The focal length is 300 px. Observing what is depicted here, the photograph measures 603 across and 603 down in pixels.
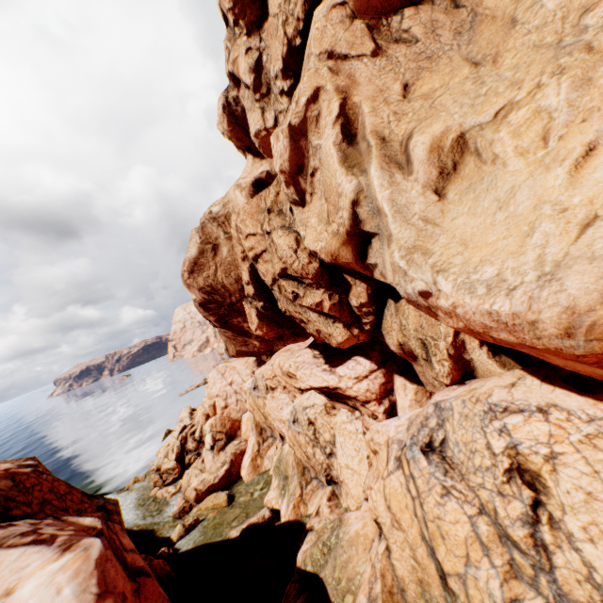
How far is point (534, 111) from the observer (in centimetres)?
620

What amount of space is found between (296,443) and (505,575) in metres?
17.5

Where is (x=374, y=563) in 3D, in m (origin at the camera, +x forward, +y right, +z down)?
(9.66, 2.34, 8.40)

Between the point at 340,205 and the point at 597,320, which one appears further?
the point at 340,205

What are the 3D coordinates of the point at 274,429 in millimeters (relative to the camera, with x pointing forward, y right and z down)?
(31000, -2761, 13127)

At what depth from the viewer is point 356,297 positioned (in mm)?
12102

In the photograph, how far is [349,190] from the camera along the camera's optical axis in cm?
884

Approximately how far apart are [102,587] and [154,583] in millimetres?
4991

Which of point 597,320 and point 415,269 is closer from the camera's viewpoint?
point 597,320

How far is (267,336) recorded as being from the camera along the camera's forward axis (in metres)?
16.0

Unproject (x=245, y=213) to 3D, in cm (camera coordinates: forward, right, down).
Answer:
(1420, -264, -415)

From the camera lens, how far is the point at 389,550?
9.58m

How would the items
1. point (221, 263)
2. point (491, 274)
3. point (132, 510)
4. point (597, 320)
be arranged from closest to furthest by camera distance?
1. point (597, 320)
2. point (491, 274)
3. point (221, 263)
4. point (132, 510)

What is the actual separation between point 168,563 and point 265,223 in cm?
2543

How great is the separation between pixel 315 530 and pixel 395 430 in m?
7.86

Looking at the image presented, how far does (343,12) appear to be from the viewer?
10133 millimetres

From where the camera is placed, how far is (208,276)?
2650 centimetres

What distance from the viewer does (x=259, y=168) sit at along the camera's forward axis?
21.9 meters

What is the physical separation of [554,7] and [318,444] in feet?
72.5

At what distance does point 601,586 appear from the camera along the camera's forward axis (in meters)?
5.57

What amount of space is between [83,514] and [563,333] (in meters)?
17.4

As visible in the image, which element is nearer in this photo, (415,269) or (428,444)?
(415,269)

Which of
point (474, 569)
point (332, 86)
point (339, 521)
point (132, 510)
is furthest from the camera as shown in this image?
point (132, 510)
